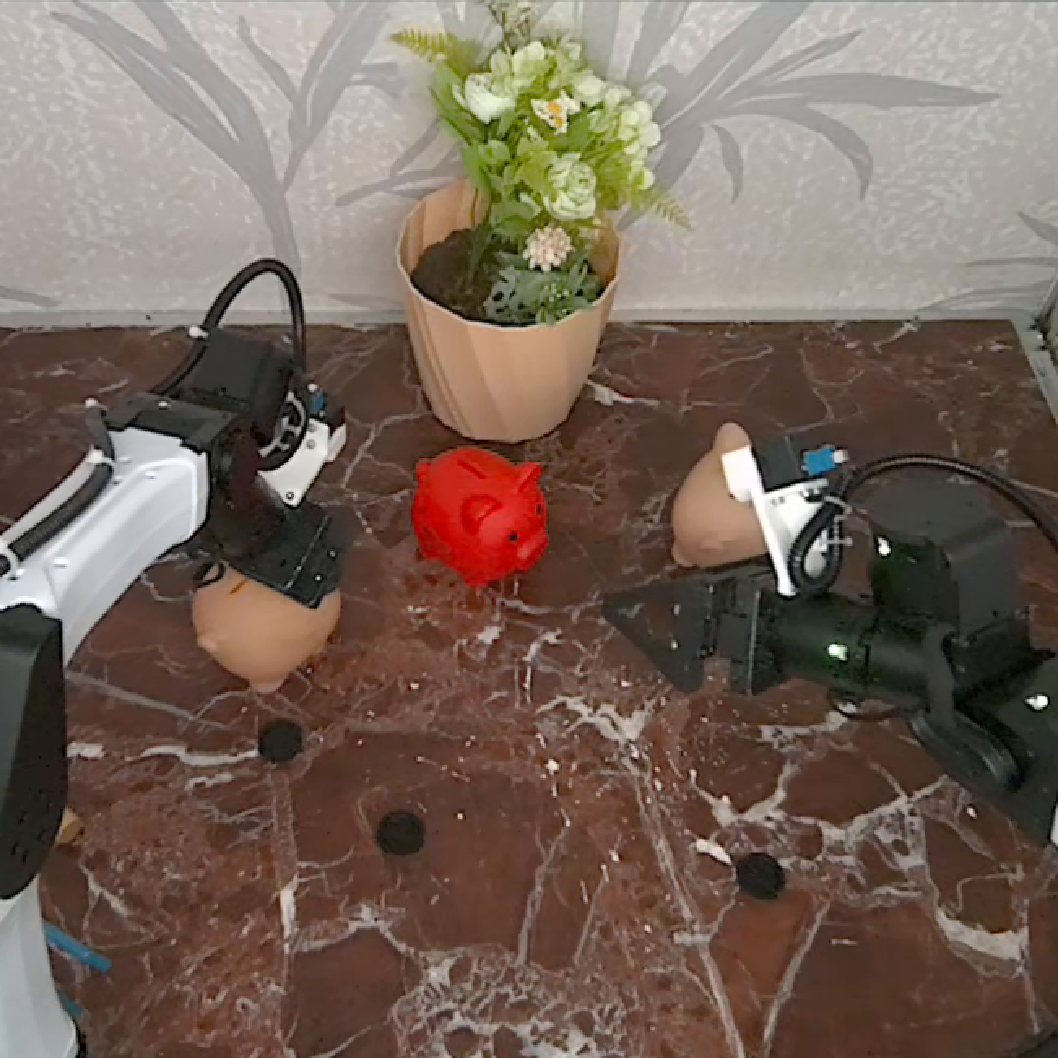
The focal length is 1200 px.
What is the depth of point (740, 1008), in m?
0.82
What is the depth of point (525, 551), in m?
0.98
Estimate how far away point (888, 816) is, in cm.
90.3
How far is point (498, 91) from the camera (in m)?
0.96
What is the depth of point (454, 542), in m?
0.97
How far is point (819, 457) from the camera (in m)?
0.69
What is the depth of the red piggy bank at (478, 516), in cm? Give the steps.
True size ≈ 11.1 cm
Endpoints: (410, 516), (546, 516)
Apparent size = 546 - 410 = 136 px
Distance = focal length × true size / apparent size = 1200 × 11.1 / 136 = 97.9 cm
